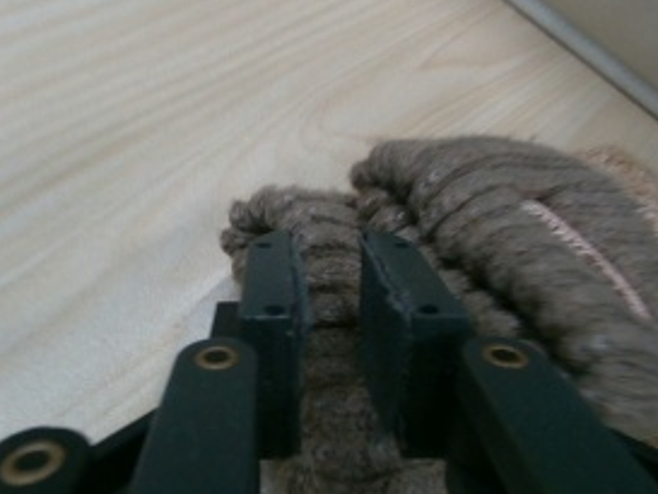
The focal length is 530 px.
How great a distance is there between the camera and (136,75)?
0.621 feet

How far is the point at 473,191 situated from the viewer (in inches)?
5.20

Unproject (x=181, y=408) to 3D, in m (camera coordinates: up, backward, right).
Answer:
(-0.019, -0.061, -0.017)

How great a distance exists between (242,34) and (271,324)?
0.177m

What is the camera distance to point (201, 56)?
8.06 inches

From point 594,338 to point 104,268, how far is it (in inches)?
5.00

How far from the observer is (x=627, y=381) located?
0.099 meters

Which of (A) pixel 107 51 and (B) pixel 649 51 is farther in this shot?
(B) pixel 649 51

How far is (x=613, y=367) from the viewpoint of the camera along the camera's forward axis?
10.0 cm

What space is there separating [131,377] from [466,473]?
0.328ft

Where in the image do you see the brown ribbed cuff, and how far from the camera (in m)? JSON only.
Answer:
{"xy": [451, 203], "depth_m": 0.131}

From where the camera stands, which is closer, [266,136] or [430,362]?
[430,362]

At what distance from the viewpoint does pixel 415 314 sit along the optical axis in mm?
77

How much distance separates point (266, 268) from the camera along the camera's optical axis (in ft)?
0.298

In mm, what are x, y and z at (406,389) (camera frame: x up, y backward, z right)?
(-21, -78, 11)

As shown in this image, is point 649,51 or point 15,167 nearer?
point 15,167

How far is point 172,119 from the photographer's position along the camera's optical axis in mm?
185

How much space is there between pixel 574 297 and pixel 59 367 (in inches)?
4.96
